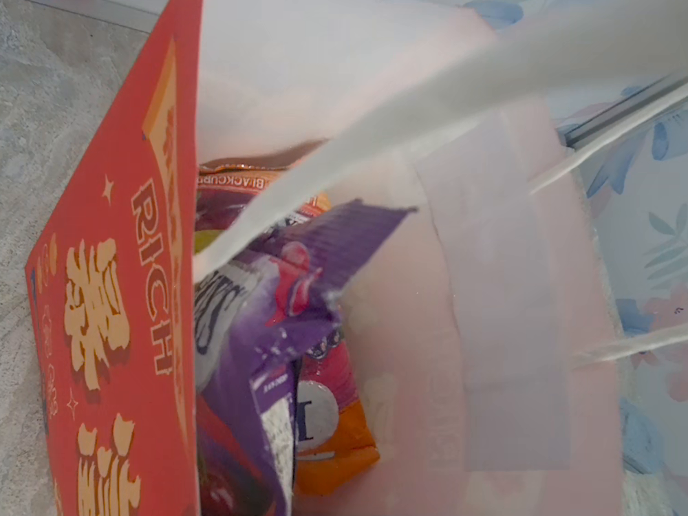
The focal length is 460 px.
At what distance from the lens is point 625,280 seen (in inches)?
33.07

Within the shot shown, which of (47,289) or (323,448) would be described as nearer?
(47,289)

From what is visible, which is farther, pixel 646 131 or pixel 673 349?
pixel 646 131

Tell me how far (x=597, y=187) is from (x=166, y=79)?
0.89 m

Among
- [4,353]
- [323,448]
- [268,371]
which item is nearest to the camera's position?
[268,371]

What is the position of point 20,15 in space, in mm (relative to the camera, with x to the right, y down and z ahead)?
(-264, -191, 344)

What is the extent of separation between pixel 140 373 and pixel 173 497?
0.03 m

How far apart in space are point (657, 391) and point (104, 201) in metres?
0.85

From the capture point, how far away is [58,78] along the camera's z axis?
0.35 m

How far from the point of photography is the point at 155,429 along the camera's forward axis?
9.7 cm

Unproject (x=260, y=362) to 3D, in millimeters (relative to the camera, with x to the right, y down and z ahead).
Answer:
(-20, 23, 105)

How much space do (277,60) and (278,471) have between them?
10.8 centimetres

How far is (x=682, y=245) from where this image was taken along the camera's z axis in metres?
0.80

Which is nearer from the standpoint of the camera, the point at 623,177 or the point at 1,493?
the point at 1,493

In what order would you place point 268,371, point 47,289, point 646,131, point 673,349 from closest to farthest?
point 268,371
point 47,289
point 673,349
point 646,131

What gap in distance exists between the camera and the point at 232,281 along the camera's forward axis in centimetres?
11.8

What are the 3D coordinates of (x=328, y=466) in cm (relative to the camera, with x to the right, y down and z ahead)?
(-0.9, 10.0, 23.6)

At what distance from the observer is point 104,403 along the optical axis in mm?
128

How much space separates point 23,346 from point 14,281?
0.04 m

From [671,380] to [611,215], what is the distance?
238 mm

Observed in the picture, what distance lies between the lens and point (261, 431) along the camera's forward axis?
0.10 m

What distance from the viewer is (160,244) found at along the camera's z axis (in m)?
0.10

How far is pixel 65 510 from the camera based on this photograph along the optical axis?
0.19 m
